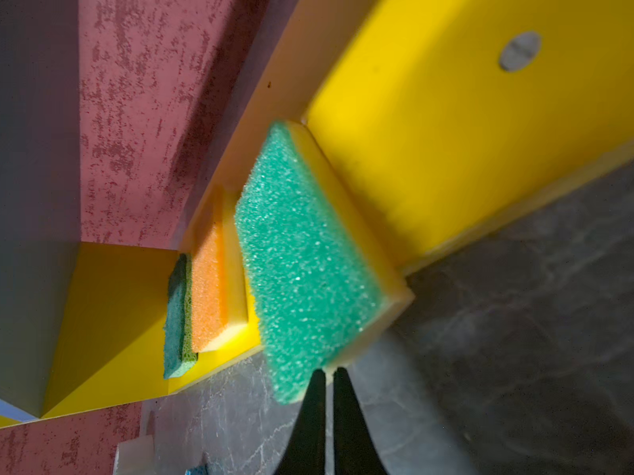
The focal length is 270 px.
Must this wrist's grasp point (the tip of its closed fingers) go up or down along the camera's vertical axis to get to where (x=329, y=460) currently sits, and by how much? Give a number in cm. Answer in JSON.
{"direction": "down", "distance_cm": 5.1}

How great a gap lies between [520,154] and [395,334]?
2.85 inches

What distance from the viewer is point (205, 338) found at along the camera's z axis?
20.4 cm

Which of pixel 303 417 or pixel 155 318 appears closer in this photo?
pixel 303 417

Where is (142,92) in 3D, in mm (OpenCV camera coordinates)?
(-231, -182, 356)

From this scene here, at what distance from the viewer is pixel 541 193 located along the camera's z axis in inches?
2.67

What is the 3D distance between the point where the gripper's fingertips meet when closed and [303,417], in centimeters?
2.5

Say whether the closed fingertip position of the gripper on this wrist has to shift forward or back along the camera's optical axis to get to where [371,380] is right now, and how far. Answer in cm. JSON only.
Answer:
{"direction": "forward", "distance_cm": 1.9}

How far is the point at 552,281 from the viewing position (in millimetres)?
70

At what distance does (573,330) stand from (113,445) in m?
0.839

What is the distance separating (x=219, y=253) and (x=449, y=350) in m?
0.166

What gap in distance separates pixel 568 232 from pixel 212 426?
298 millimetres

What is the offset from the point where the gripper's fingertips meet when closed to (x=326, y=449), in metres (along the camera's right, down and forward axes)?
(0.003, 0.047, 0.034)

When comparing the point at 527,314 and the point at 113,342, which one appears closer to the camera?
the point at 527,314

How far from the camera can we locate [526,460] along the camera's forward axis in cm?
7.1

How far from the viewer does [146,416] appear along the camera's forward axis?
0.539 m

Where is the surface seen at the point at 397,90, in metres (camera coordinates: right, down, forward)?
(0.032, -0.056, 0.105)

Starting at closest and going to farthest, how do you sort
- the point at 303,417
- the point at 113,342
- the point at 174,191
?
1. the point at 303,417
2. the point at 113,342
3. the point at 174,191

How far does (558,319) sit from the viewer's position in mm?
68

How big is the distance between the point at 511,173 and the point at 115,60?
1.392ft

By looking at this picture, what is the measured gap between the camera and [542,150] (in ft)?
0.216

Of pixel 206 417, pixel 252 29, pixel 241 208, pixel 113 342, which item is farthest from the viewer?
pixel 113 342

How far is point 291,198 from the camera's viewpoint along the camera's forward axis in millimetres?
127

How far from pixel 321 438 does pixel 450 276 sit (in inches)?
2.44

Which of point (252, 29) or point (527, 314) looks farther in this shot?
point (252, 29)

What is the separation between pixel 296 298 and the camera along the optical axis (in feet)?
0.385

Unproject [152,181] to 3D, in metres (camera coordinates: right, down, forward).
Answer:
(-0.298, -0.096, 0.491)
